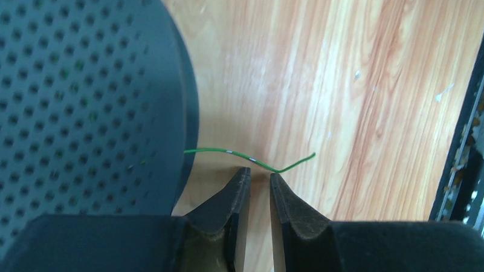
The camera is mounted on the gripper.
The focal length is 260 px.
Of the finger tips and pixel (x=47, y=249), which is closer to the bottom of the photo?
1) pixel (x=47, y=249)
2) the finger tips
1) pixel (x=47, y=249)
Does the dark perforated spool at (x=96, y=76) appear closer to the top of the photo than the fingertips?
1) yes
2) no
1) yes
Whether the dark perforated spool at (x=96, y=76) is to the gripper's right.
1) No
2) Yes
1) No
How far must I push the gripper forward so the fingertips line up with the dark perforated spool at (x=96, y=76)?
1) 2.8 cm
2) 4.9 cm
1) 2.8 cm
